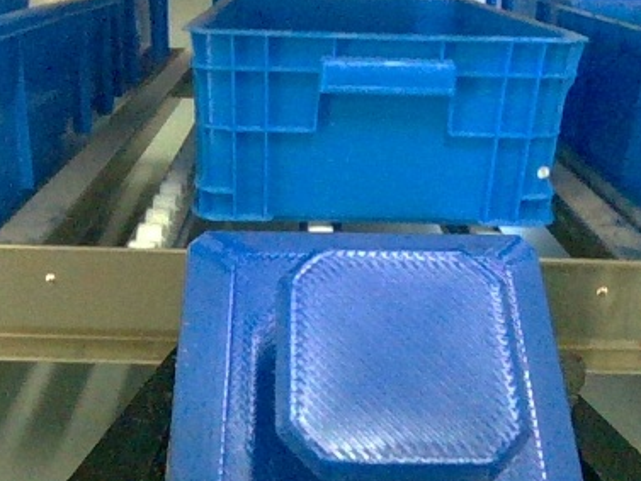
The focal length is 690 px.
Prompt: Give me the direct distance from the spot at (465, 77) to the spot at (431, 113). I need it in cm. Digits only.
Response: 3.9

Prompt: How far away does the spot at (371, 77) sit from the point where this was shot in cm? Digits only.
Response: 52.9

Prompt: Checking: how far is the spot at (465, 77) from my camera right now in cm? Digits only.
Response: 54.9

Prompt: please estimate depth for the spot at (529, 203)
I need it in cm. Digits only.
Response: 60.2

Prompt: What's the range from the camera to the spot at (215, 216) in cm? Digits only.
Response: 58.9

